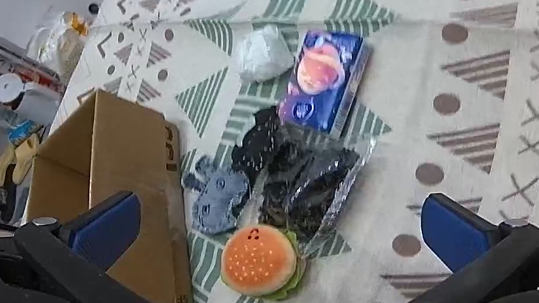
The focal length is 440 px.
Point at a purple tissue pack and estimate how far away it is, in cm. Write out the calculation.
Position in the image: (330, 61)
Edge pixels: (307, 127), (341, 32)
Apparent size = sqrt((341 - 307)^2 + (127 - 32)^2) = 101 px
True size: about 6.9 cm
Distance = focal length * true size / apparent size = 440 * 6.9 / 101 = 30.1 cm
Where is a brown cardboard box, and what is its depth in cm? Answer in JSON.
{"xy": [114, 146], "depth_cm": 33.8}
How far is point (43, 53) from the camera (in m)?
1.239
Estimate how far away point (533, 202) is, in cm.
20.2
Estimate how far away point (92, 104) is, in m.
0.373
